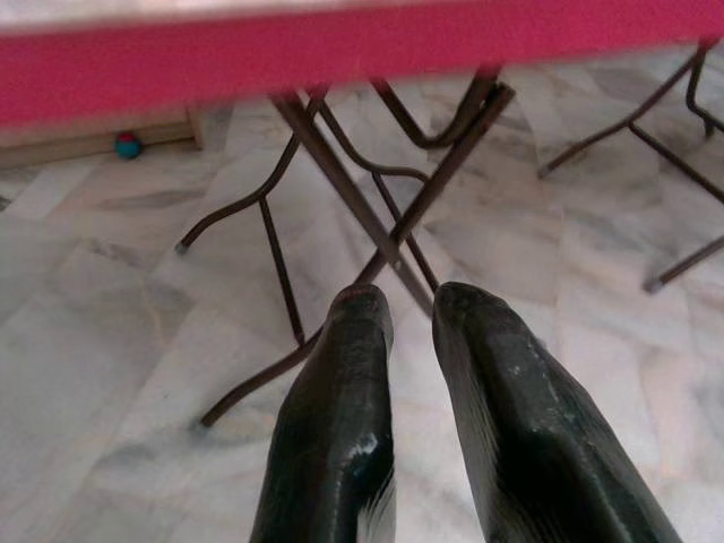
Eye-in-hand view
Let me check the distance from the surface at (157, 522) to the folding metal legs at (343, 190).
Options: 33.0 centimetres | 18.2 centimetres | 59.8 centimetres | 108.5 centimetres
59.8 centimetres
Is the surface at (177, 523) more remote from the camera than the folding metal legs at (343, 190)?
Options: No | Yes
Yes
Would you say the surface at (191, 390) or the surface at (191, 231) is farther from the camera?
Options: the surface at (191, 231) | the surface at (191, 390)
the surface at (191, 231)
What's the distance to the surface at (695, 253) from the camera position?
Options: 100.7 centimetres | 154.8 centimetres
100.7 centimetres
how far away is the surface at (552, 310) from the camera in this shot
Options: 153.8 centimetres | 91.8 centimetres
91.8 centimetres
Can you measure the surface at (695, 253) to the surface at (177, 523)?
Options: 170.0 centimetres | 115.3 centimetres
115.3 centimetres
